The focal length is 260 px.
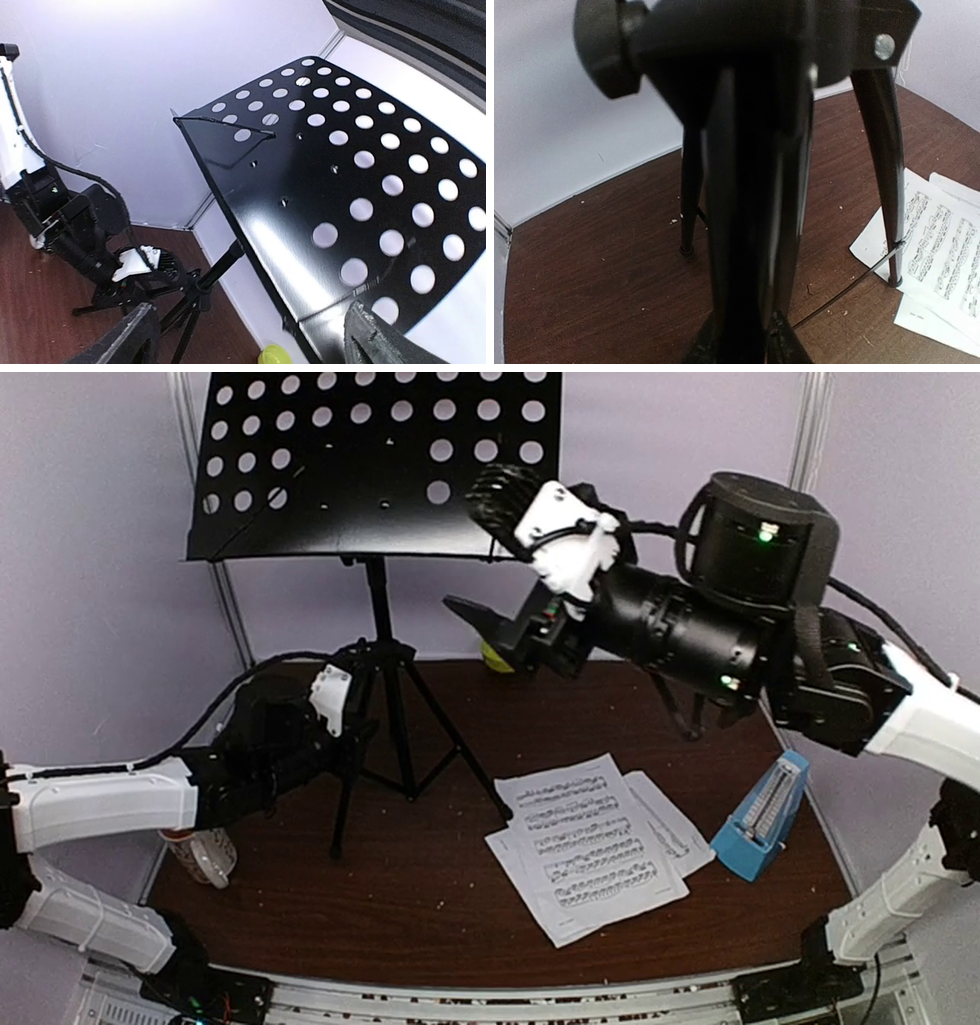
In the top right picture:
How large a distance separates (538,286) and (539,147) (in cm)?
25.9

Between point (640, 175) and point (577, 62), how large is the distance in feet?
0.806

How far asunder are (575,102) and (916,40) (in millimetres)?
920

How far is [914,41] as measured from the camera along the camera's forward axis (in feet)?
1.914

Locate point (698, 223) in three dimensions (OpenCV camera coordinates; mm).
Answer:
(-66, 49, 371)

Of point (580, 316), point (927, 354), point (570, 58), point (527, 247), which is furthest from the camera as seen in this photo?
point (527, 247)

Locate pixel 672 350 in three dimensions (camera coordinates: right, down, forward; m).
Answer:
(-0.081, 0.184, 0.245)

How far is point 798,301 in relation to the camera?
27.5cm

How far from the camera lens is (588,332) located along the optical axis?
25.9 cm

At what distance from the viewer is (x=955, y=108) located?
55.5cm

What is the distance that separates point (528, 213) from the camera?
0.436m

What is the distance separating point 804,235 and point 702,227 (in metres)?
0.147

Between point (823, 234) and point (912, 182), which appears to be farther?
point (912, 182)

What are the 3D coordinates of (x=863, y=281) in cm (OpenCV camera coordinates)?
(14.9, 11.4, 28.0)

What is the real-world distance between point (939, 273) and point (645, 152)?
564mm

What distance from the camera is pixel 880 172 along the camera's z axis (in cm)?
9.4

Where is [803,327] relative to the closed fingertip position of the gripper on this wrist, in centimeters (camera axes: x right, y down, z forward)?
(6.6, 10.2, 16.0)

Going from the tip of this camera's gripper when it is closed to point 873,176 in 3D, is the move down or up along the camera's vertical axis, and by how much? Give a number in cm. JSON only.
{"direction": "up", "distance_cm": 7.7}

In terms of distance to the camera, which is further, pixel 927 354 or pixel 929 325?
pixel 929 325

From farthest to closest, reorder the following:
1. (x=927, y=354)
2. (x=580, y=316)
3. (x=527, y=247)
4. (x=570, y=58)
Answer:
(x=527, y=247), (x=570, y=58), (x=580, y=316), (x=927, y=354)

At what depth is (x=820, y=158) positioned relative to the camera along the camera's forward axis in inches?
17.49

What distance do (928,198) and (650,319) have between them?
0.452 m

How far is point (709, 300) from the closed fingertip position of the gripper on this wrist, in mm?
216

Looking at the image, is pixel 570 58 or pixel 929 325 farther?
pixel 570 58

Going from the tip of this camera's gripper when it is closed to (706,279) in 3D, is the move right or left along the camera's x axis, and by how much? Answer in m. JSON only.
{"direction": "left", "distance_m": 0.048}

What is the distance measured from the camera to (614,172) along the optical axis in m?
0.483

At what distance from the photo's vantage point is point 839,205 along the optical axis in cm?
36.7
